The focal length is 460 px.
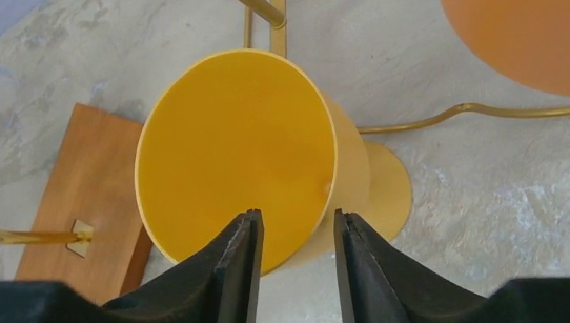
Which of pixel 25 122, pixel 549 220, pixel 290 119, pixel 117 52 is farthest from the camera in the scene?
pixel 25 122

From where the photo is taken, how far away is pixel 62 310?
1.37 inches

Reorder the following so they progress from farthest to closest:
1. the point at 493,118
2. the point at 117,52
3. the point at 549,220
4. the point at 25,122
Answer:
the point at 25,122
the point at 117,52
the point at 493,118
the point at 549,220

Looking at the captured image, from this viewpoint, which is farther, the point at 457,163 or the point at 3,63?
the point at 3,63

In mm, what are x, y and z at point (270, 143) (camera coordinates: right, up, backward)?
(-7, 9, -218)

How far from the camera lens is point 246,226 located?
0.421 feet

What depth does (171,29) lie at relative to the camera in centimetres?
40.5

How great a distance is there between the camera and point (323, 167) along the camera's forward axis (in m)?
0.242

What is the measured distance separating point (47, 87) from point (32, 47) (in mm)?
58

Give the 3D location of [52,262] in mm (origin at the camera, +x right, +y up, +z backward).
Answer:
(-196, -85, -398)

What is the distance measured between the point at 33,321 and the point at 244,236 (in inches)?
3.42

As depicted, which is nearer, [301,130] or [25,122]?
[301,130]

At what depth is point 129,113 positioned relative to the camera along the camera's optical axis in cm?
41.2

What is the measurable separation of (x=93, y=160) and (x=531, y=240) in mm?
336

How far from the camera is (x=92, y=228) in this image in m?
0.383

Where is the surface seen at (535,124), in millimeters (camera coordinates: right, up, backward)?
(150, 22, -265)

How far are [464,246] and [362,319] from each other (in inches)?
8.43

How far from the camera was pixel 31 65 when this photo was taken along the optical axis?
19.09 inches

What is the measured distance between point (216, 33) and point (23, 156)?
0.244m

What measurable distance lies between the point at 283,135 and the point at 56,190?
279mm

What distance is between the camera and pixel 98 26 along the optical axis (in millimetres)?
448

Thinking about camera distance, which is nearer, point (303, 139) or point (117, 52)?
point (303, 139)

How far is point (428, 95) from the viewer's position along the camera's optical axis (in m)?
0.296
